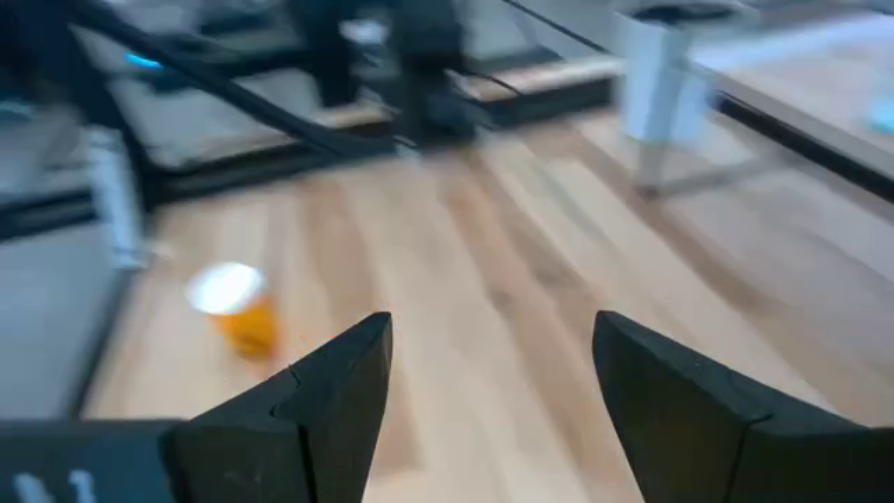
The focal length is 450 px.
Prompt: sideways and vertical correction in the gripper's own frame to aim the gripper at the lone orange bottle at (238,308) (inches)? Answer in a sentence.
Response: Aligning the claw with the lone orange bottle at (238,308) in the end effector's frame takes 6.5 inches to the left and 3.7 inches down.

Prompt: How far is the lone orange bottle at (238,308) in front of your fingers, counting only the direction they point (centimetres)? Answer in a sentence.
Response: The remaining forward travel before the fingers are even with the lone orange bottle at (238,308) is 19.3 centimetres.

